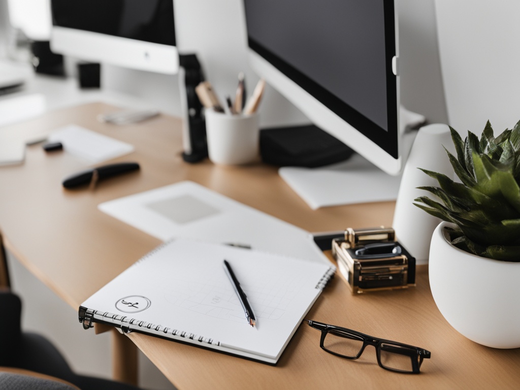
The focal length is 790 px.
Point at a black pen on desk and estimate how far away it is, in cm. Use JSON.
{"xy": [240, 294], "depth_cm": 85.9}
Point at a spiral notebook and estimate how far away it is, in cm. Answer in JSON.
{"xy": [210, 298], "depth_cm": 86.2}
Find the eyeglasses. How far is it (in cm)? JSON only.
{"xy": [382, 346], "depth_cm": 79.2}
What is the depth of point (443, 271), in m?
0.800
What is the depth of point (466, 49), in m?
1.012
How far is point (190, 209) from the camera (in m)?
1.133
